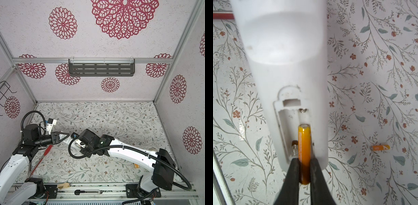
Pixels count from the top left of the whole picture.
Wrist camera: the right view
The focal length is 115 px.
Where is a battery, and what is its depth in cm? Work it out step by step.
Pixel: (304, 150)
Edges: (304, 124), (304, 184)
Size in pixels = 184 - 124 = 60 px
Real size ≈ 4.5 cm
Distance = focal length × real size / size in pixels = 115 × 4.5 / 60 = 8.6 cm
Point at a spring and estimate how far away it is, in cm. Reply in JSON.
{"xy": [294, 148], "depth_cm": 9.4}
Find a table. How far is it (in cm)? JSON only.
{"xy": [391, 89], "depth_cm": 30.3}
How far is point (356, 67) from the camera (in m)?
0.301
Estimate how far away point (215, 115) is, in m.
0.243
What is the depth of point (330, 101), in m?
0.278
